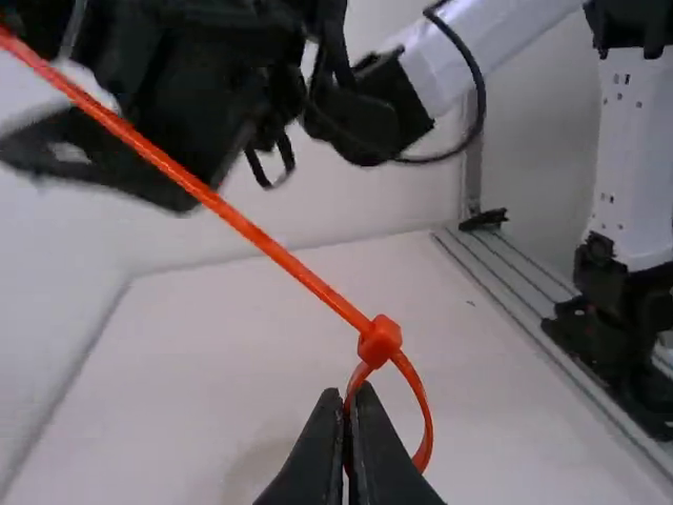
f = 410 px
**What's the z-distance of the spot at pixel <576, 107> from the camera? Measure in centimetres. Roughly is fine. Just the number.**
87

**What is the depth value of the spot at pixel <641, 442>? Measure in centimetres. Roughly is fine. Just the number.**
41

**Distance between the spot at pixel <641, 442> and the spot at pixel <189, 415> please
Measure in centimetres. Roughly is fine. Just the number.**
52

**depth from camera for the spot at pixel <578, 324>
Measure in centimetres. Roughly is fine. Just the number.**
54

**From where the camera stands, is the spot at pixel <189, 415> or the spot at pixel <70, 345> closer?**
spot at pixel <189, 415>

